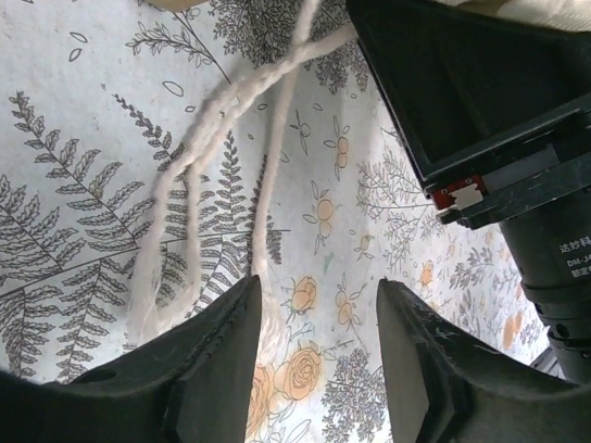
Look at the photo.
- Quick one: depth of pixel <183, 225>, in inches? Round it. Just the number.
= 7
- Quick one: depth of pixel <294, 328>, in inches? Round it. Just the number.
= 9
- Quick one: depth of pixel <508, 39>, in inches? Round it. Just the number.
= 6
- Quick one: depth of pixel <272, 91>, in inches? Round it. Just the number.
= 8
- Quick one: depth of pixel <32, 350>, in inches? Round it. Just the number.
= 5
